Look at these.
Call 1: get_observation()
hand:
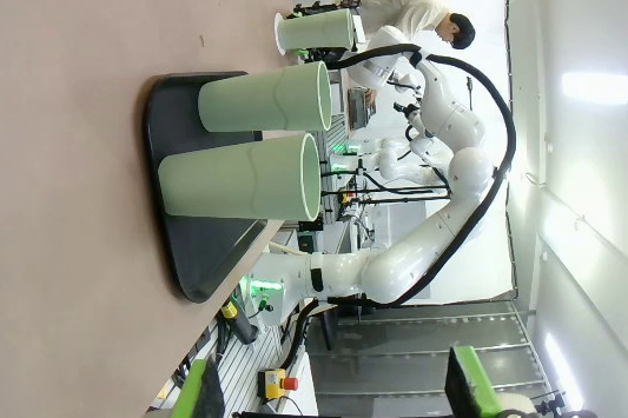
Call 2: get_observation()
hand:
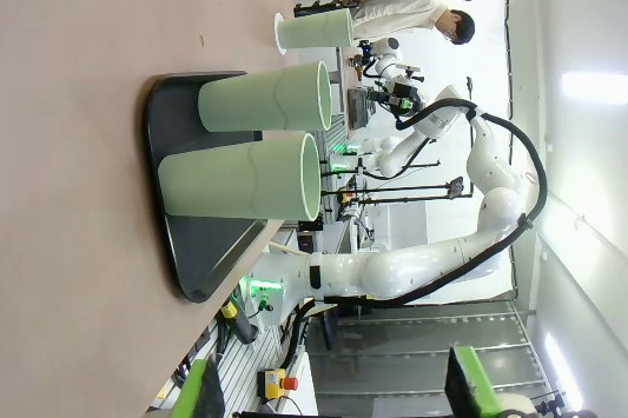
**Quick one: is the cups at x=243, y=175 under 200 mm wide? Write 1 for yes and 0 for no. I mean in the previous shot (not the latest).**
1

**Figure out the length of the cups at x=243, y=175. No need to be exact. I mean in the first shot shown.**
about 166 mm

